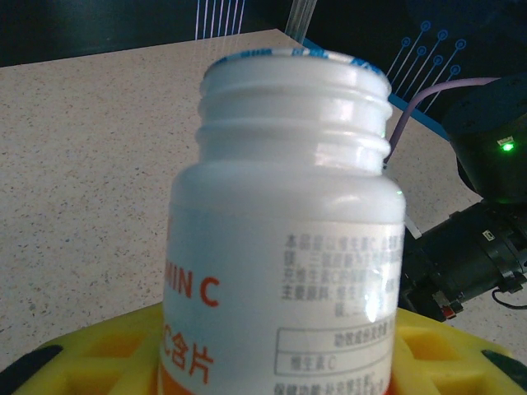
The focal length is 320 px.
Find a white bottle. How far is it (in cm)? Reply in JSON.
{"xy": [284, 246], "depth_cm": 4.8}
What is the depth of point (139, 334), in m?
0.069
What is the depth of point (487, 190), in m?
0.204
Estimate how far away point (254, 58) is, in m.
0.052
